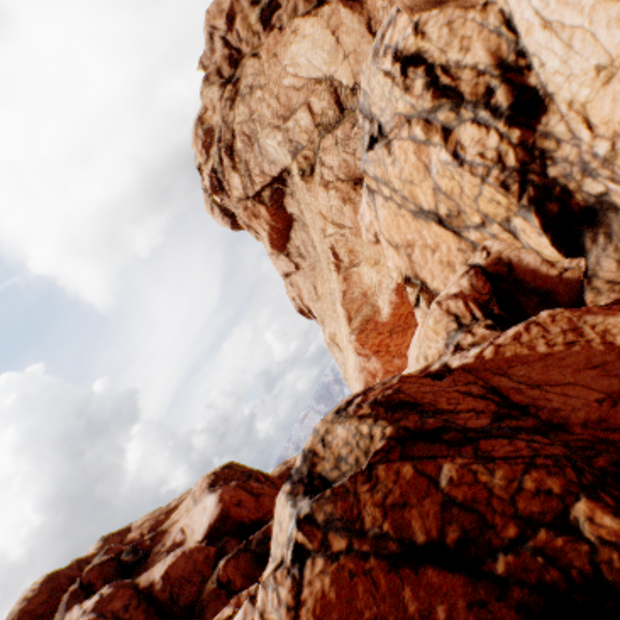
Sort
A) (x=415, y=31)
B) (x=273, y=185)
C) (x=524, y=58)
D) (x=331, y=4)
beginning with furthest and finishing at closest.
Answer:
(x=273, y=185) → (x=331, y=4) → (x=415, y=31) → (x=524, y=58)

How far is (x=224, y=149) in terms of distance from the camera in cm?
3537

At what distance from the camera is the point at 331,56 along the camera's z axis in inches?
1073

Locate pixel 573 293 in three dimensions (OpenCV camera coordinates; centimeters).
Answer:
(605, -39, 1184)

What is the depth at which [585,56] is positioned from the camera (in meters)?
11.0

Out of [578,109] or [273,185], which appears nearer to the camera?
[578,109]

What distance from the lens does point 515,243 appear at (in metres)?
13.3

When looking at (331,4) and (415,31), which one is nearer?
(415,31)

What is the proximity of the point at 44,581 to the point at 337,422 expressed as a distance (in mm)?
57007

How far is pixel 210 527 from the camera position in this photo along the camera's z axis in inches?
1967

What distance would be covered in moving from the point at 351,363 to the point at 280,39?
18.8 m

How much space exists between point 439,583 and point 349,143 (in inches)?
896

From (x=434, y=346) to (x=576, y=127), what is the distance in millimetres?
6034

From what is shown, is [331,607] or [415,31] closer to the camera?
[331,607]

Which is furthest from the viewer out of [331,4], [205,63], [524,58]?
[205,63]

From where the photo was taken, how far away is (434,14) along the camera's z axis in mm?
14153

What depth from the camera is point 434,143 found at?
47.1 ft

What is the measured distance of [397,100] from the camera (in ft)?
49.3

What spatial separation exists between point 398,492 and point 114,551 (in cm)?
5738

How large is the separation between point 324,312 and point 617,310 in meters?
25.4

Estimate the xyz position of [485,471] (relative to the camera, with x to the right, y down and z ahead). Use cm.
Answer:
(250, 226, 758)

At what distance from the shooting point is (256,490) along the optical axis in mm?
55706

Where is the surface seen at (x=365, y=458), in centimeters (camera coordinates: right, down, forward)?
(95, 241, 903)
